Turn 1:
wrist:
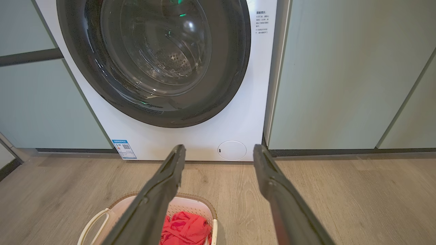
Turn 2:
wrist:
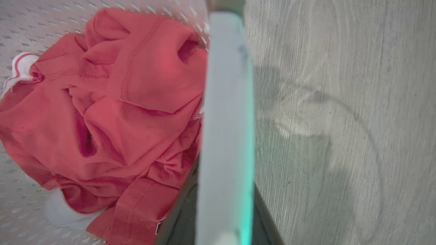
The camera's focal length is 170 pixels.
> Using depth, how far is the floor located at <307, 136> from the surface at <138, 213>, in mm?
200
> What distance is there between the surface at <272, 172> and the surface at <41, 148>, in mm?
263
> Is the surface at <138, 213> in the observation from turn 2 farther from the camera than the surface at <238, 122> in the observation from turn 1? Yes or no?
No.
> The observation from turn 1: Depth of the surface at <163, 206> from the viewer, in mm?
78
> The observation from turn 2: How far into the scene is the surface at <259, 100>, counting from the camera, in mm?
209
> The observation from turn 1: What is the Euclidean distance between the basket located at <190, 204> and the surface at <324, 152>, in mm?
562
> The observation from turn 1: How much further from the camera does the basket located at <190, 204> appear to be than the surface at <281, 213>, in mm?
383
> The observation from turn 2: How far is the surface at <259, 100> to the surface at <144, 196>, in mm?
164
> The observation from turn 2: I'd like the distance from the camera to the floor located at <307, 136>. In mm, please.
204
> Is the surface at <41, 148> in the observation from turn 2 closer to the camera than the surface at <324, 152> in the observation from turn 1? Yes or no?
Yes.
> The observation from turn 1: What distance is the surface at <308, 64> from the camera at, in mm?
474
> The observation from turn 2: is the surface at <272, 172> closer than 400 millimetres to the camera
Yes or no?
Yes.
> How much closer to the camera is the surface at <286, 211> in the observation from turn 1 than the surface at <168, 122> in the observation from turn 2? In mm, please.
75
